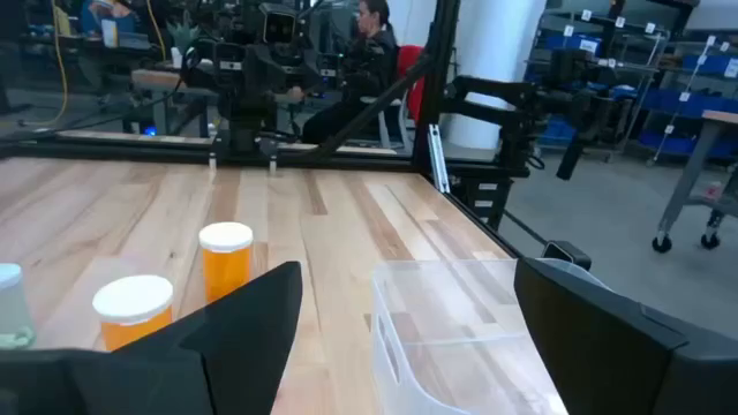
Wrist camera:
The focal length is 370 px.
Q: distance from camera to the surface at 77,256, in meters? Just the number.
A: 0.387
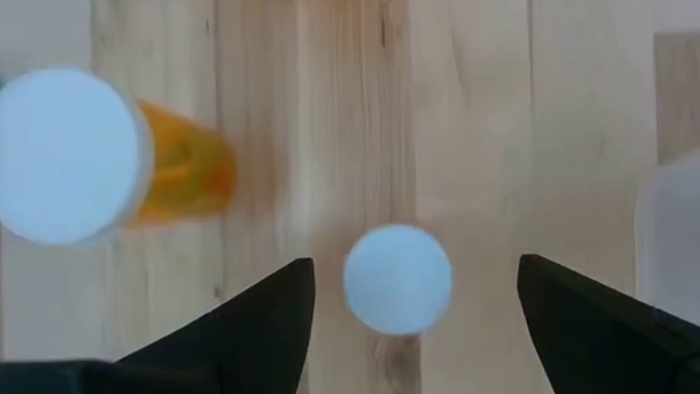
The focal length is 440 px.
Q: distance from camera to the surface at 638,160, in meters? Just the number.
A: 0.146
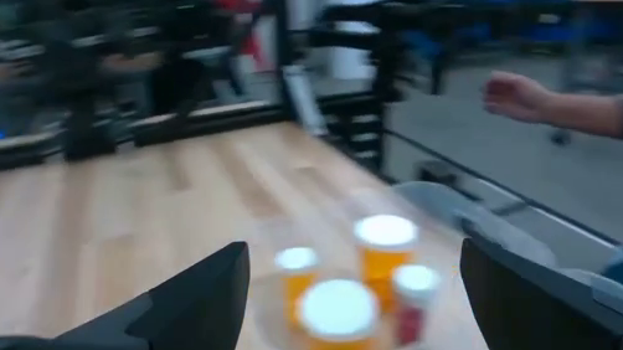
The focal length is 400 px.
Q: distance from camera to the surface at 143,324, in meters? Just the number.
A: 0.062
